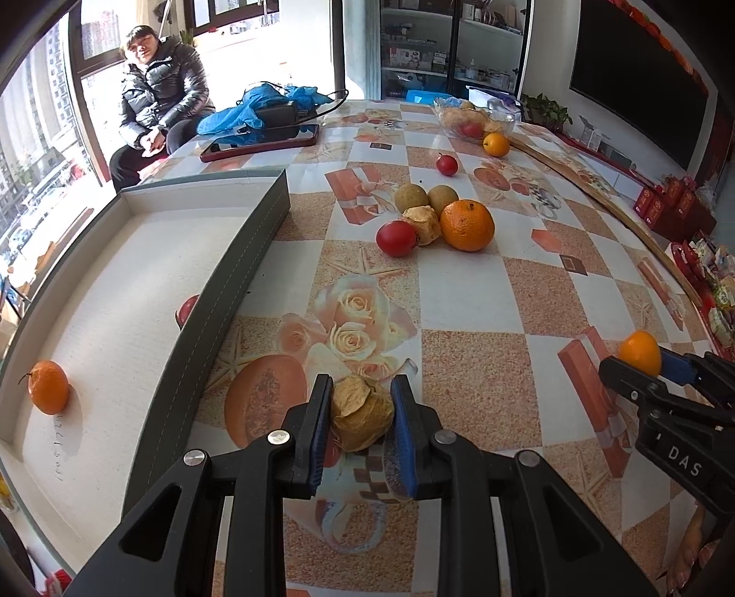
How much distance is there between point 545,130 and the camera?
444 millimetres

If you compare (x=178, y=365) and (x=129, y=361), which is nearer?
(x=178, y=365)

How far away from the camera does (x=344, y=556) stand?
8.2 cm

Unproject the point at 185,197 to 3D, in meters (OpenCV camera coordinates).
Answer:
(-0.162, -0.107, 0.209)

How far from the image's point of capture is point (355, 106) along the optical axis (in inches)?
16.94

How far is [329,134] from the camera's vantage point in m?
0.323

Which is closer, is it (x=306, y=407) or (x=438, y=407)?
(x=306, y=407)

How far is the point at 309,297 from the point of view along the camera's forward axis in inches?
6.30

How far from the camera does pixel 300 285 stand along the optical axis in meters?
0.165

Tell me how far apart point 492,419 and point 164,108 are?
1503 millimetres

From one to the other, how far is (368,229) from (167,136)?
122.7 centimetres

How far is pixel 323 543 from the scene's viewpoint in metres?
0.086

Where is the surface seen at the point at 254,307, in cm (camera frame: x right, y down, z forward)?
(-6.2, -0.4, 15.7)

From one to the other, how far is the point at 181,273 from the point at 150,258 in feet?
0.156

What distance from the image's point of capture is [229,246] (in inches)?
5.18

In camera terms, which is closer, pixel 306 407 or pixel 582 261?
pixel 306 407

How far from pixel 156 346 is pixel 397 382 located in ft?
0.453

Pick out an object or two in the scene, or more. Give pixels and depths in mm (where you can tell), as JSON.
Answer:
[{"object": "red fruit", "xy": [187, 309]}, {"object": "grey box", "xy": [248, 257], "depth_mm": 157}, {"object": "mandarin", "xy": [48, 387]}, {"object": "red-cased tablet", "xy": [257, 145], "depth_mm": 295}, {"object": "person", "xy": [159, 92]}]
